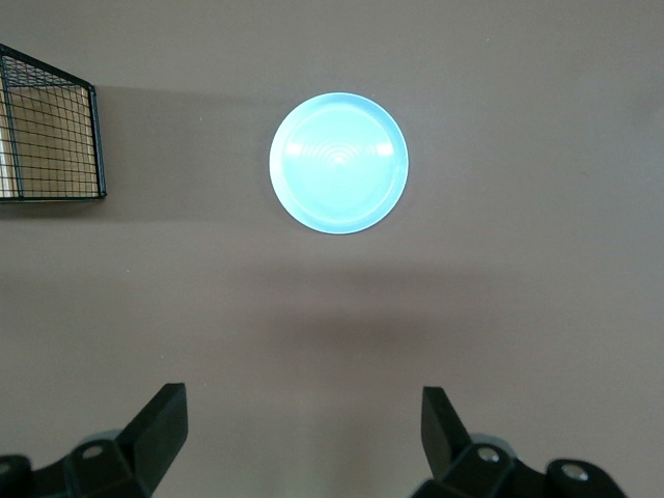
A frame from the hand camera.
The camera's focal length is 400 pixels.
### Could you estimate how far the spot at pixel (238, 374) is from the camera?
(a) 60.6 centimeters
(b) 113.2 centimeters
(a) 60.6 centimeters

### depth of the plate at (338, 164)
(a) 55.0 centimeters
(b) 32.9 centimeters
(a) 55.0 centimeters

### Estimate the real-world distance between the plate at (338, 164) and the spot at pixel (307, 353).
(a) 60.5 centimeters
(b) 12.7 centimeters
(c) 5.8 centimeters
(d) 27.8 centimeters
(d) 27.8 centimeters

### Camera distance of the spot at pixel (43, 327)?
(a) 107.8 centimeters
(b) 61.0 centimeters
(b) 61.0 centimeters

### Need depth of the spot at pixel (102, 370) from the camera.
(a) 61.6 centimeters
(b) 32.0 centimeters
(a) 61.6 centimeters

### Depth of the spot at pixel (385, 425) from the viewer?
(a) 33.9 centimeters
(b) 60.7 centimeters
(b) 60.7 centimeters

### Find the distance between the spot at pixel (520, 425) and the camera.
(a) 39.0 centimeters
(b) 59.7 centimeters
(b) 59.7 centimeters

